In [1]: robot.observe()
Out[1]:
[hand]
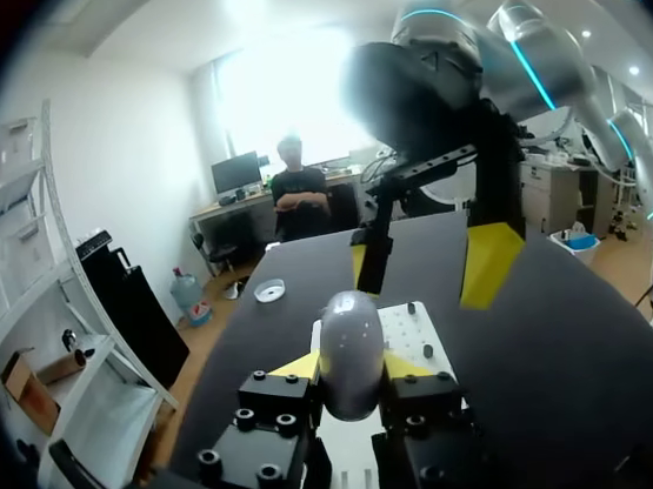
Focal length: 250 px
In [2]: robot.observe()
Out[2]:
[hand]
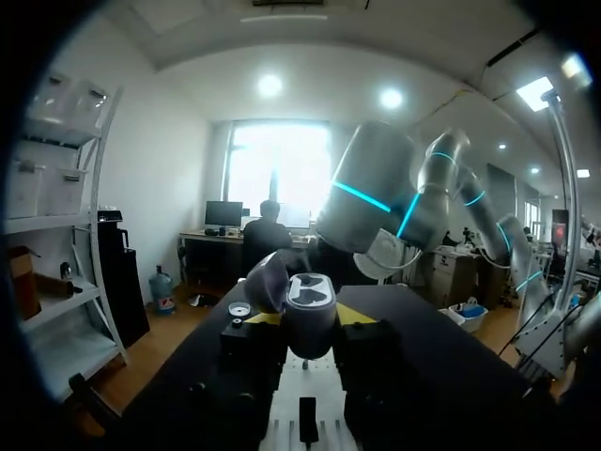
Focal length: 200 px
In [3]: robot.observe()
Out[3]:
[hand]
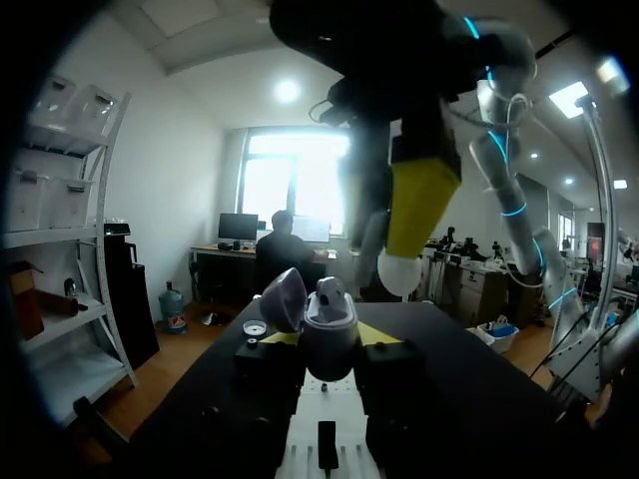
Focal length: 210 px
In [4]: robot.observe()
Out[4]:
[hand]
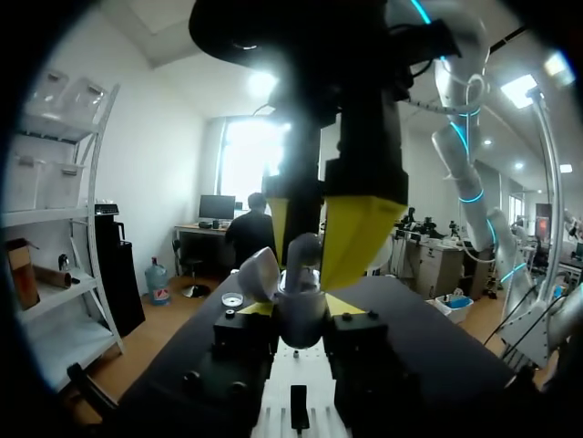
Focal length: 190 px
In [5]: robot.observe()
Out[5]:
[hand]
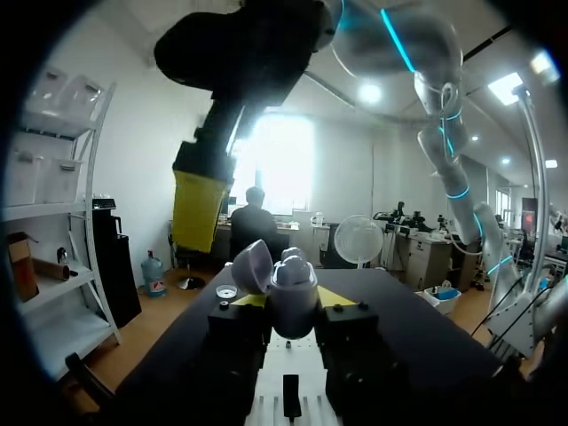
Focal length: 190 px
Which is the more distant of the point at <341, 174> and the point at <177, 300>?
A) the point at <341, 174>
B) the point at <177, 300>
A
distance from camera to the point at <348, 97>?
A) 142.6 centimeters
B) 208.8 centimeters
B
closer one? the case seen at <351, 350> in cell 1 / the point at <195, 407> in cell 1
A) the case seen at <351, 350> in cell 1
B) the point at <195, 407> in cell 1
A
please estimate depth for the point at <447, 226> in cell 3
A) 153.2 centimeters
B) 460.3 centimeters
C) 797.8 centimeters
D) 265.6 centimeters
D
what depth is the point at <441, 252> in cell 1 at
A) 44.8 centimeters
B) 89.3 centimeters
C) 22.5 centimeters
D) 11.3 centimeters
A
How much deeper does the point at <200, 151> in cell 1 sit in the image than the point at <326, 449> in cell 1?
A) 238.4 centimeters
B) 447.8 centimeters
A
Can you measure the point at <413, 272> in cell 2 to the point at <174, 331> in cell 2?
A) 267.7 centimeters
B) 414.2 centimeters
A
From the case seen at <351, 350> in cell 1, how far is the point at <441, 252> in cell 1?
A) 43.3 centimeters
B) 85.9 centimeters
A
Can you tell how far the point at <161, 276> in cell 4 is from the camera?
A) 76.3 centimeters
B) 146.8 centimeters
B
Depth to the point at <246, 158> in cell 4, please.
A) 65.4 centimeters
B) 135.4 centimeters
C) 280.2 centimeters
C
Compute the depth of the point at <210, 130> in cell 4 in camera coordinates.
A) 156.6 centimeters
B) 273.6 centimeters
B
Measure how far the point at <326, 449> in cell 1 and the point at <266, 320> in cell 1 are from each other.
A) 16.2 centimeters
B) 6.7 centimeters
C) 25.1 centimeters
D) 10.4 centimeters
C
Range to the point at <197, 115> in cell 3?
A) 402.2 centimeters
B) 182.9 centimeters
B
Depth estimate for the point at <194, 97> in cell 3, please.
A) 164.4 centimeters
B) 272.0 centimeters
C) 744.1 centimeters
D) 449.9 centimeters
A
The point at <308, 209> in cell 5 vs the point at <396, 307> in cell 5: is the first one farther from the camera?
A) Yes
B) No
A
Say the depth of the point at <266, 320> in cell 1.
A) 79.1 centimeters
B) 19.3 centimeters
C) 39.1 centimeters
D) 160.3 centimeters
C
